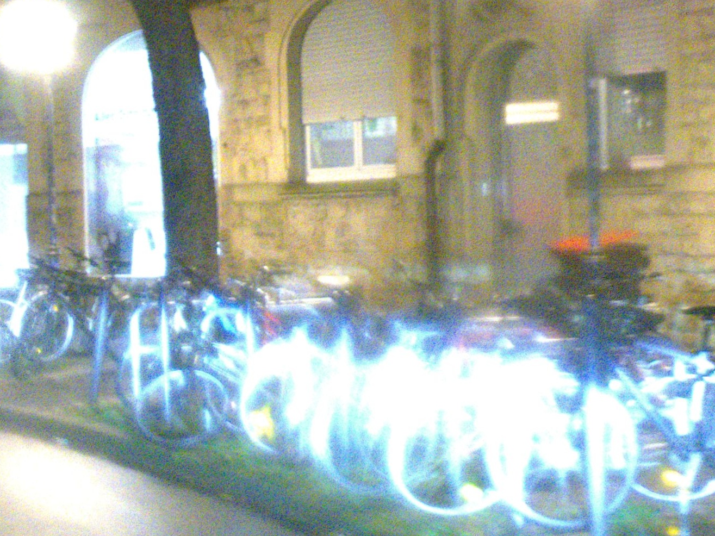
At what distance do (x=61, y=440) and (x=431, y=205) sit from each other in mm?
6319

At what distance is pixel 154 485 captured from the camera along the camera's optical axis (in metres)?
11.2

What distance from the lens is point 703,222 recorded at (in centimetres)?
1586

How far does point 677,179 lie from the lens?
52.6ft

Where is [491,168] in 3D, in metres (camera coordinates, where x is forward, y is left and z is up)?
(18.48, -1.32, 0.98)

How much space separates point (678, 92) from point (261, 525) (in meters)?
8.94

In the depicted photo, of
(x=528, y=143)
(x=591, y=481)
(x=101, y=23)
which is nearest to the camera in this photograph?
(x=591, y=481)

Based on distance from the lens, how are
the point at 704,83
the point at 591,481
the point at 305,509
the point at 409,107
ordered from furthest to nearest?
the point at 409,107 → the point at 704,83 → the point at 305,509 → the point at 591,481

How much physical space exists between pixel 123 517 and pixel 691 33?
813 cm

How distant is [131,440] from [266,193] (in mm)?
8948

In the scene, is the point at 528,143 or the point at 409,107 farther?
the point at 409,107

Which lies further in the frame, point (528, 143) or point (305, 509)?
point (528, 143)

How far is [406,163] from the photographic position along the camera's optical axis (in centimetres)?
1982

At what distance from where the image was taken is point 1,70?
25.7 meters

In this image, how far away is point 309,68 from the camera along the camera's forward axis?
21.0m

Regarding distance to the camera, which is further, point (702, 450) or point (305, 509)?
point (305, 509)

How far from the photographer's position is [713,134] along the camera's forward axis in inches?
618

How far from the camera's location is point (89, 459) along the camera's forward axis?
41.6 ft

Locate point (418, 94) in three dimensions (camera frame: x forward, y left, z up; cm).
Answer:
(1914, -63, 177)

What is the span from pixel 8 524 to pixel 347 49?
11.7 meters

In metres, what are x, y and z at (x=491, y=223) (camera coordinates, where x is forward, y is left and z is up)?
(18.52, -1.33, 0.43)

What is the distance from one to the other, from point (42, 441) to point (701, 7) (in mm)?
6584

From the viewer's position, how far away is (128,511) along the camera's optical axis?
32.7 feet
